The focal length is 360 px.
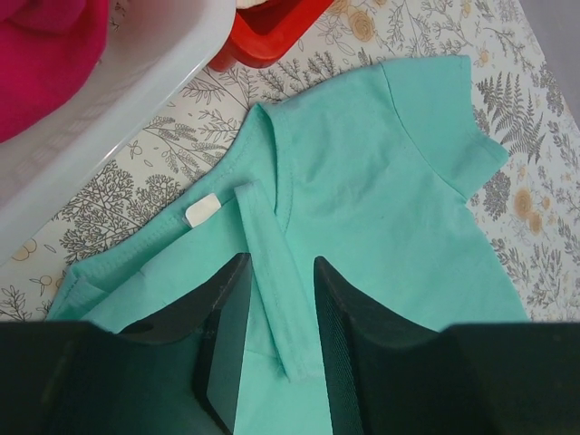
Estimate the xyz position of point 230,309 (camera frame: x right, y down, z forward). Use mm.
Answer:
(-14, 24, 96)

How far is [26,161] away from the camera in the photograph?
0.184 meters

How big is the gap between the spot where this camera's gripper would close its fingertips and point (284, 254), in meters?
0.128

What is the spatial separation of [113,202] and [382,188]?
234 mm

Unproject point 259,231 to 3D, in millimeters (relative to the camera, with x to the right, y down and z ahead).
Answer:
(-18, 8, 273)

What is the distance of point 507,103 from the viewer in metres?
0.436

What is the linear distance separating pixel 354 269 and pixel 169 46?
0.792 feet

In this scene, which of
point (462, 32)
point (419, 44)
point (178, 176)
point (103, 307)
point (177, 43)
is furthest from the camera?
point (462, 32)

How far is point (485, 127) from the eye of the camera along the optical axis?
1.364 feet

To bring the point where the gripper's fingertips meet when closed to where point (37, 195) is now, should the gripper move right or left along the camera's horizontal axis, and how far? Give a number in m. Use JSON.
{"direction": "left", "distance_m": 0.086}

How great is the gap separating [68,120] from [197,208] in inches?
3.66

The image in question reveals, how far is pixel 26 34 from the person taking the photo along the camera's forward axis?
162 mm

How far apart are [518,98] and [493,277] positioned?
23.0 cm

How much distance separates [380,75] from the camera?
13.01 inches

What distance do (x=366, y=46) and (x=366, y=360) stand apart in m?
0.337

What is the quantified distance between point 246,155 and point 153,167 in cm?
6.9

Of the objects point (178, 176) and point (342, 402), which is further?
point (178, 176)

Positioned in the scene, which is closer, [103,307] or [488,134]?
[103,307]

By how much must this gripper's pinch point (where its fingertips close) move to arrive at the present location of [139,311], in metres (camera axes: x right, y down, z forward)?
(-0.090, 0.040, 0.076)

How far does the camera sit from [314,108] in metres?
0.300

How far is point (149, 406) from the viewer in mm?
49

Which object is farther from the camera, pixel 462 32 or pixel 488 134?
pixel 488 134

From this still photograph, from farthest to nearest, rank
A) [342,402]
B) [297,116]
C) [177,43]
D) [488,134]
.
1. [488,134]
2. [297,116]
3. [177,43]
4. [342,402]

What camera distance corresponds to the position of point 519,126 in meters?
0.450

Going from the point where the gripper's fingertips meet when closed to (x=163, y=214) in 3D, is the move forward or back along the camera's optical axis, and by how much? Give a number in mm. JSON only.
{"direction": "forward", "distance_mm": 96}

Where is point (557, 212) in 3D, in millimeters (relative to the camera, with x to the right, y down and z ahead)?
(393, -12, 502)

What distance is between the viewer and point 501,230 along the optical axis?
0.438 metres
